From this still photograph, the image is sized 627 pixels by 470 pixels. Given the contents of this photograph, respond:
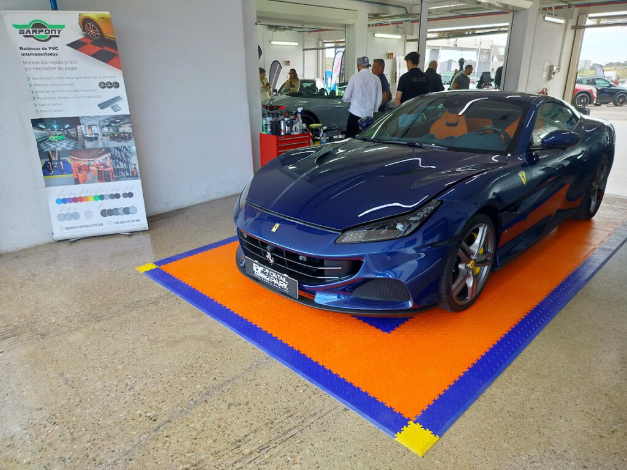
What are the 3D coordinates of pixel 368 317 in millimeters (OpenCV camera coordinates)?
(327, 495, 2557)

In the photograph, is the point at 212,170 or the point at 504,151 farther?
the point at 212,170

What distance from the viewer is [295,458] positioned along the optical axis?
1.65m

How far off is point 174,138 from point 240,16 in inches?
61.7

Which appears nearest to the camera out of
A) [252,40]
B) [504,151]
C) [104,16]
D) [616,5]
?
[504,151]

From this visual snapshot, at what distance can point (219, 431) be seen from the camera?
5.83ft

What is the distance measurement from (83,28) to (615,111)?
17746mm

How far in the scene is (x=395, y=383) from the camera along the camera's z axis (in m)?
2.02

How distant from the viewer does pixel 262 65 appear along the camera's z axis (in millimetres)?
18781

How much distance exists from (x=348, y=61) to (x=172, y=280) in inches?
457

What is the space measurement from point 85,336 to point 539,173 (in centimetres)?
297

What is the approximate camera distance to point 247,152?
521cm

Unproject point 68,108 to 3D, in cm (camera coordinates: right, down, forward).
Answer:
(-204, -106, 357)

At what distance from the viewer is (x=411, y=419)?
1809mm

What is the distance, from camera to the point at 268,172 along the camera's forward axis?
2.86 meters

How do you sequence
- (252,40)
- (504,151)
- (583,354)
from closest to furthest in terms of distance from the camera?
(583,354)
(504,151)
(252,40)

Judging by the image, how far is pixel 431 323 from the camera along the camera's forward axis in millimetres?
2494

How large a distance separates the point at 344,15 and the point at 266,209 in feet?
37.2

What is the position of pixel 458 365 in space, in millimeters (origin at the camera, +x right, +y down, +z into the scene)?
(730, 653, 2152)

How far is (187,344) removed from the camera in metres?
2.35

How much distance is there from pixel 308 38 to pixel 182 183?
19434mm

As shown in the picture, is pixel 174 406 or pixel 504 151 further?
pixel 504 151

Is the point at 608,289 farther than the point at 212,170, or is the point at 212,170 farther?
the point at 212,170
